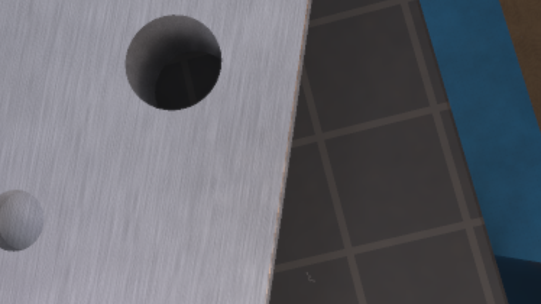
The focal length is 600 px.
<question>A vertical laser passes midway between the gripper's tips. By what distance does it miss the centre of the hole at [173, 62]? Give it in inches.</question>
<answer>4.4</answer>
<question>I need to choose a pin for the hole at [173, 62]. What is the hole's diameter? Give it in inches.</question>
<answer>1.6</answer>
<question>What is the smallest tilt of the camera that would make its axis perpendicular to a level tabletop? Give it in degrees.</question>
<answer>7</answer>
